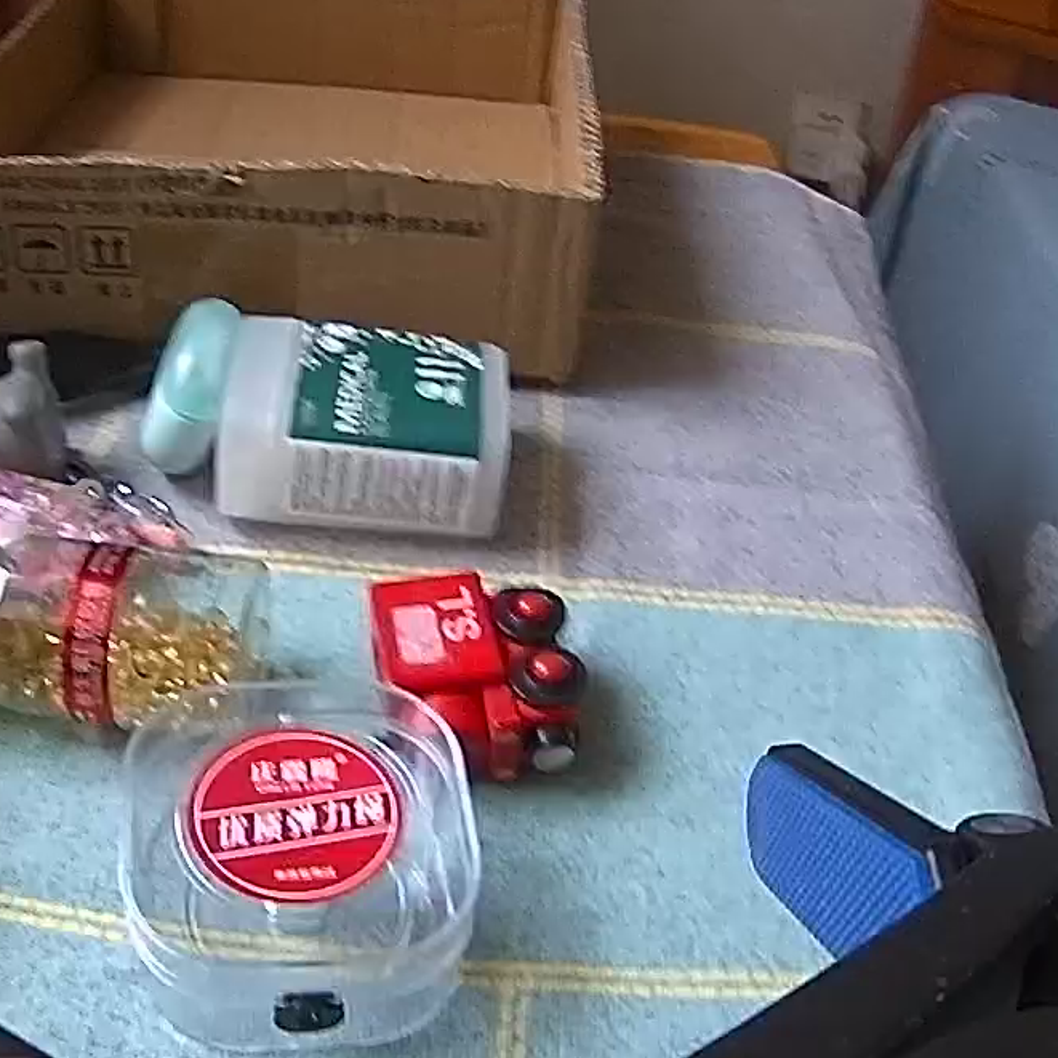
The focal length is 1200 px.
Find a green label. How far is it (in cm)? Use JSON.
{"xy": [368, 388], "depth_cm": 35.2}
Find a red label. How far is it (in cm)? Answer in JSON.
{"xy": [288, 813], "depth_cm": 24.0}
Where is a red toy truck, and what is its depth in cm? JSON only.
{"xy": [484, 655], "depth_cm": 29.1}
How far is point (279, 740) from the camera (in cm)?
25.5
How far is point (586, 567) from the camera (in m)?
0.357
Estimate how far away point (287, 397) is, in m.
0.346
